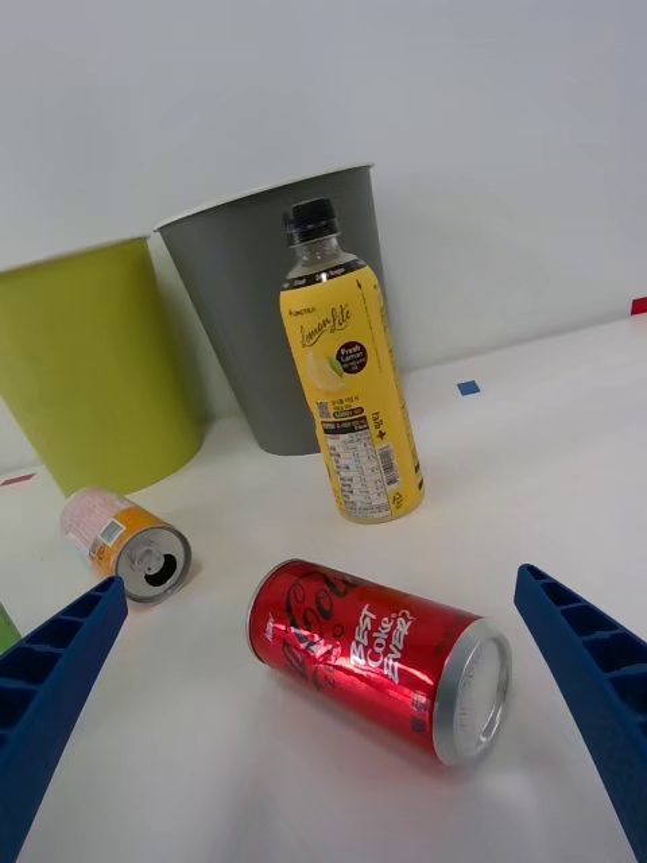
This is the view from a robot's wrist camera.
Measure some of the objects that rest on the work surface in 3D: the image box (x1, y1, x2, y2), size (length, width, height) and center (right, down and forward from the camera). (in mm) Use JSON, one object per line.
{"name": "red soda can", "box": [247, 560, 511, 765], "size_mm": [105, 43, 54], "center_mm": [17, 96, 219]}

